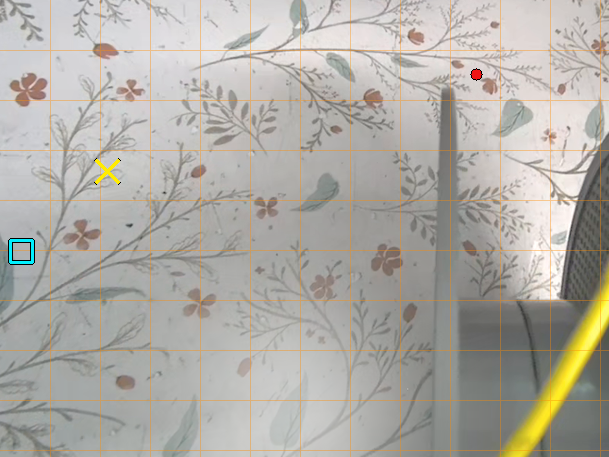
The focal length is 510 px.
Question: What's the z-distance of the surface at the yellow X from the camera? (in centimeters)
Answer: ~29.0 cm.

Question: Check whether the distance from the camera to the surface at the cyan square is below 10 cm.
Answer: No.

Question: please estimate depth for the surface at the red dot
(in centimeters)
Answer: ~31.1 cm.

